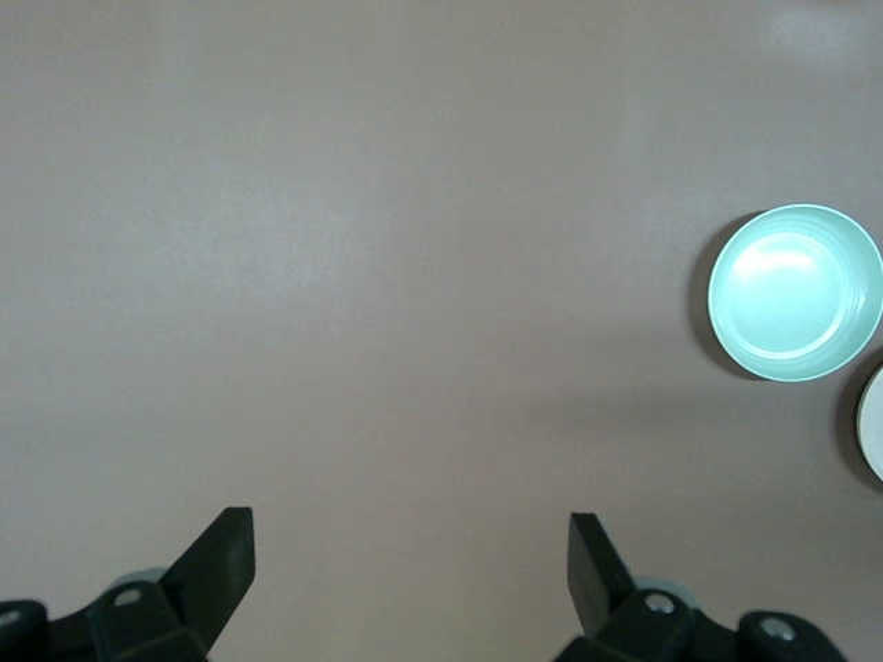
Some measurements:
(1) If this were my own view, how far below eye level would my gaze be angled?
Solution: ~85 degrees.
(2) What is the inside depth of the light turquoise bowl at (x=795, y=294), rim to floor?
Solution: ~0.017 m.
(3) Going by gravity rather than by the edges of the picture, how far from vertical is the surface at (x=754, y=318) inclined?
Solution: ~88 degrees.
